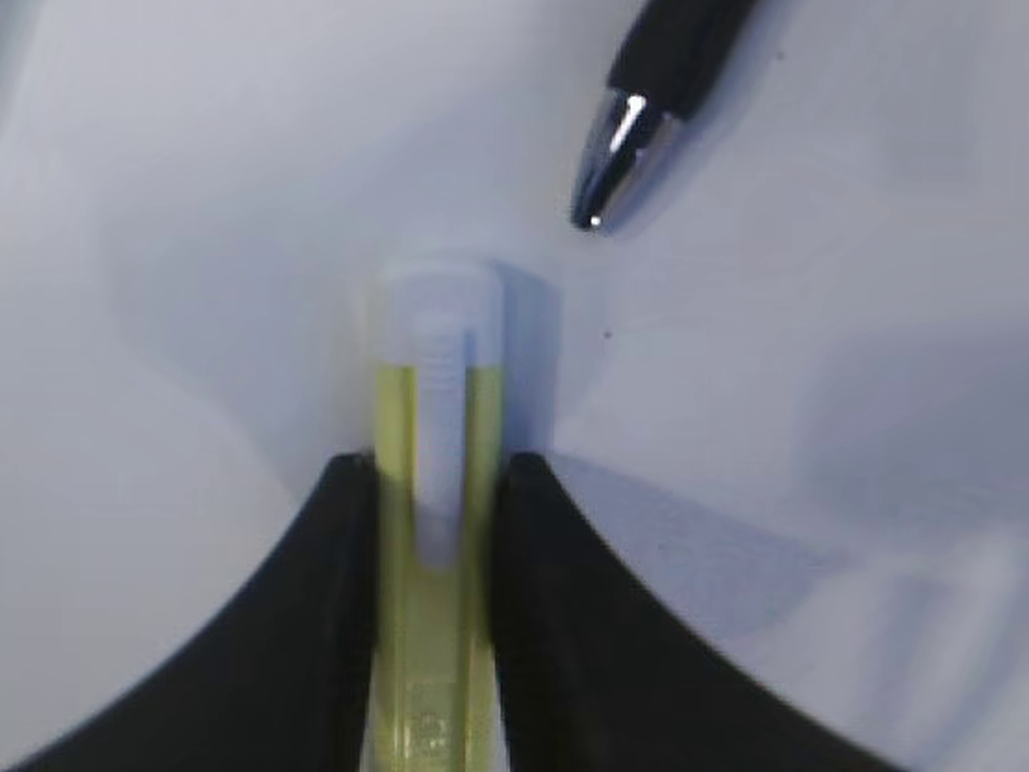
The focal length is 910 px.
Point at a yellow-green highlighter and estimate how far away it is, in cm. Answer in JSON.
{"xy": [438, 307], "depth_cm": 10.8}
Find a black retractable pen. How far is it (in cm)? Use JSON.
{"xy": [672, 56], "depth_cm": 9.7}
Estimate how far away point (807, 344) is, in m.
0.110
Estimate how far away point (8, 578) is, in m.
0.124
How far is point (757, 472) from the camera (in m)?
0.113
